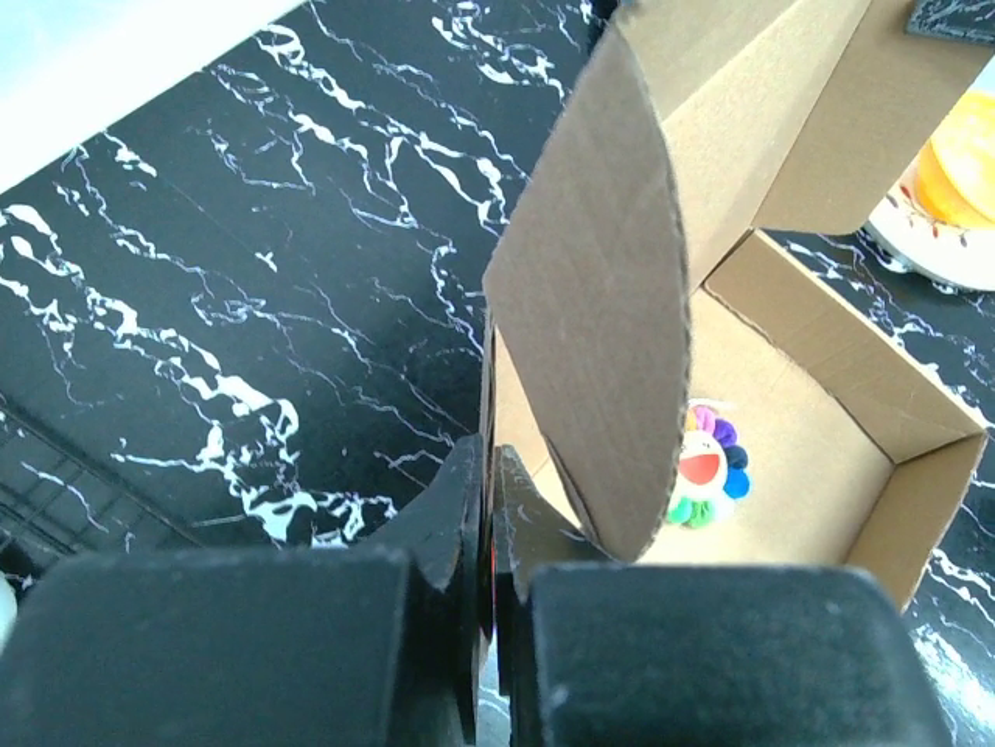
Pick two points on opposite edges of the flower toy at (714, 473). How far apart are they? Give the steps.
Physical span ≈ 6.5 cm
Opposite edges: (703, 526), (725, 421)
Span in the image = √((725 − 703)² + (526 − 421)²) = 107 px
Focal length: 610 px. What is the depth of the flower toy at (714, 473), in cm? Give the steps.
Depth = focal length × physical span ÷ span in the image = 610 × 6.5 ÷ 107 = 37.1 cm
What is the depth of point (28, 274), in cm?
32.4
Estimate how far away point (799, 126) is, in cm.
29.0
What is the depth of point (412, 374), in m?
0.353
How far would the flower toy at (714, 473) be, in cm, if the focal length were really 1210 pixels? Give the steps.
Depth = focal length × physical span ÷ span in the image = 1210 × 6.5 ÷ 107 = 73.5 cm
